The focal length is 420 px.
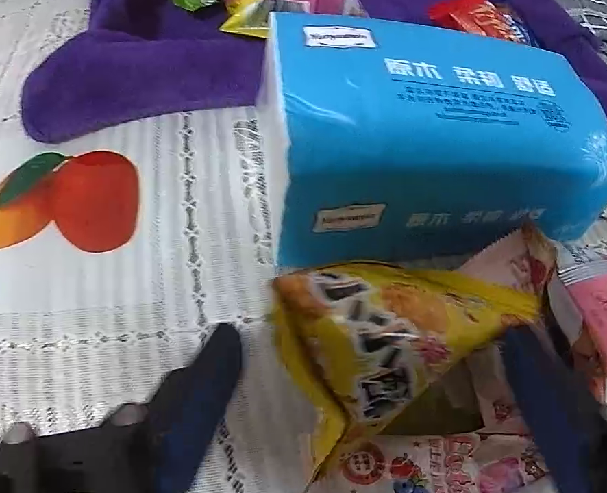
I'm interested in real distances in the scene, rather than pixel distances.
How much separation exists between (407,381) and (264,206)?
0.103m

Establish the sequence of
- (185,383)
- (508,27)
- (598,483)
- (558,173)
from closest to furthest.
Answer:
(598,483), (185,383), (558,173), (508,27)

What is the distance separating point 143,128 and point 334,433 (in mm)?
159

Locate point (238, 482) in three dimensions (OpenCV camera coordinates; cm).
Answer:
(-2.4, 7.7, 12.2)

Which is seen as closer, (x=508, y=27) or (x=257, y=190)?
(x=257, y=190)

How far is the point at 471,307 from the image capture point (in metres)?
0.105

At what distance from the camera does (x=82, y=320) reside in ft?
0.464

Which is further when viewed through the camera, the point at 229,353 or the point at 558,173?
the point at 558,173

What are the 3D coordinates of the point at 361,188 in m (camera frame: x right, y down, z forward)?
(0.017, -0.018, 0.126)

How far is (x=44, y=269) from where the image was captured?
0.147m

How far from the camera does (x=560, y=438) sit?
0.228 feet

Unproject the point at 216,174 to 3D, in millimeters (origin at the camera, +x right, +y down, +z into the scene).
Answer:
(-38, -30, 180)

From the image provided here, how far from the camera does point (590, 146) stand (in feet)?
0.453

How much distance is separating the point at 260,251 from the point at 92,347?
0.076m

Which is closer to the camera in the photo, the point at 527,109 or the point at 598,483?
the point at 598,483

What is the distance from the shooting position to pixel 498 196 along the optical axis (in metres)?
0.140

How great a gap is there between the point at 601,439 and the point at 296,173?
10.2 centimetres

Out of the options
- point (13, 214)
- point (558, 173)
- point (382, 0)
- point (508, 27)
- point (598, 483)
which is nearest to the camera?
point (598, 483)

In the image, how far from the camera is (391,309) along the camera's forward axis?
9.5 cm

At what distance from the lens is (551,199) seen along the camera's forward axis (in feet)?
0.479

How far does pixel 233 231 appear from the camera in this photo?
0.168m

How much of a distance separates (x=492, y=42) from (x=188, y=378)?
0.598 ft

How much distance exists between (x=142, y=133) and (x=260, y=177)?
62 mm
